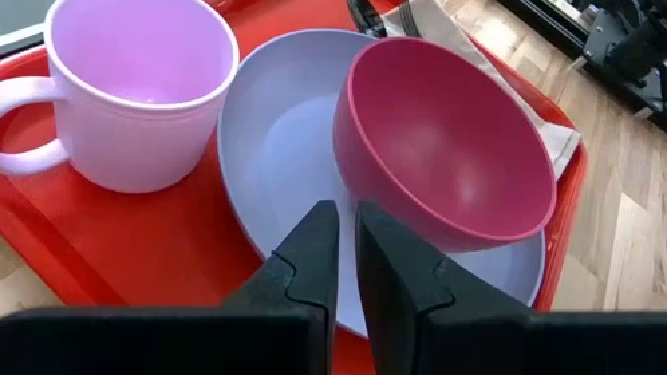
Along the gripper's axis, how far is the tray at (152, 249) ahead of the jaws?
It's 11.2 cm.
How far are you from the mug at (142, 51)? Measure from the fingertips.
19.4 cm.
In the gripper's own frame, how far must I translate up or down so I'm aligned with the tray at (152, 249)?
Go 8.0 cm down.
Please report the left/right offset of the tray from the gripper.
Approximately 9.9 cm left.
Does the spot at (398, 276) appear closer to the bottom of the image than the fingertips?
Yes.
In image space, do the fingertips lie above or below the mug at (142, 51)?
In the photo, the fingertips are below the mug at (142, 51).
